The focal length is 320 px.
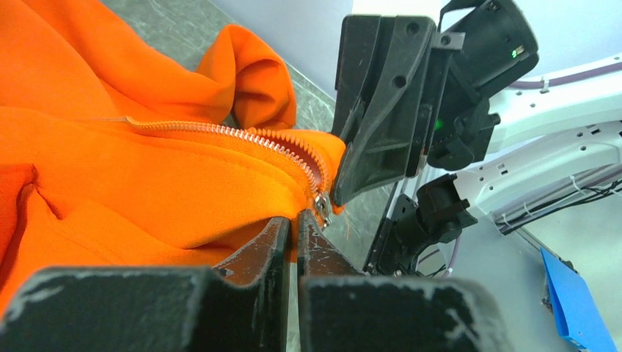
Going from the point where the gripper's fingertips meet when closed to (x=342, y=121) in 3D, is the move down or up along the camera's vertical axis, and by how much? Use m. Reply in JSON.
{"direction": "up", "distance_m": 0.050}

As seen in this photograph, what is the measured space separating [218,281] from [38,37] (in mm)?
346

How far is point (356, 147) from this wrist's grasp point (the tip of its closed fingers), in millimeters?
47

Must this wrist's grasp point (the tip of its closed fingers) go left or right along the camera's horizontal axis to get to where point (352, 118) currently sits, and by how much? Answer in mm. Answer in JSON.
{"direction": "right", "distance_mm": 30}

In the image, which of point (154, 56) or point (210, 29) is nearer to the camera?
point (154, 56)

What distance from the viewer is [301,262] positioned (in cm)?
8.7

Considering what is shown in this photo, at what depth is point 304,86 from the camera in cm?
70.8

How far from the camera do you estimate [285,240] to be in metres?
0.107

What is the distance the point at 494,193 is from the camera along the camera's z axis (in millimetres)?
429

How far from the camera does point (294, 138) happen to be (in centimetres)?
14.0

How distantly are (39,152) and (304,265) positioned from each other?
0.161 metres

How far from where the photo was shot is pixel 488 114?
0.301 metres

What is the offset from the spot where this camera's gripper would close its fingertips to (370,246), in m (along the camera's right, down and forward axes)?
(0.106, 0.096, 0.381)

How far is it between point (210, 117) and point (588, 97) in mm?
441

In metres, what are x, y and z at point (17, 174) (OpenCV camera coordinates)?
(-0.152, -0.002, 0.162)

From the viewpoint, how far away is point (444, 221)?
46.6cm

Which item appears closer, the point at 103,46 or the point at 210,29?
the point at 103,46

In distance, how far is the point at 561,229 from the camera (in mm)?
914

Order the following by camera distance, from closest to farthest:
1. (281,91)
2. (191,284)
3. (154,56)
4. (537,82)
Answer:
(191,284)
(537,82)
(154,56)
(281,91)

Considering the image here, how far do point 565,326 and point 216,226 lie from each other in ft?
2.554

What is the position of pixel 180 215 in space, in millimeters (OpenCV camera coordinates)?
(-57, 17, 138)

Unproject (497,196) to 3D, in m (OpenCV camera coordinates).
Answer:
(0.257, 0.025, 0.431)

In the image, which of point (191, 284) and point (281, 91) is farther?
point (281, 91)

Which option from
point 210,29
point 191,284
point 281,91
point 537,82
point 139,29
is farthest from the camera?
point 210,29

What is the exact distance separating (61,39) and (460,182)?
49.7cm

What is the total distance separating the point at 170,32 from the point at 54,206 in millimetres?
539

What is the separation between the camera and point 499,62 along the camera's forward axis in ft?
0.801
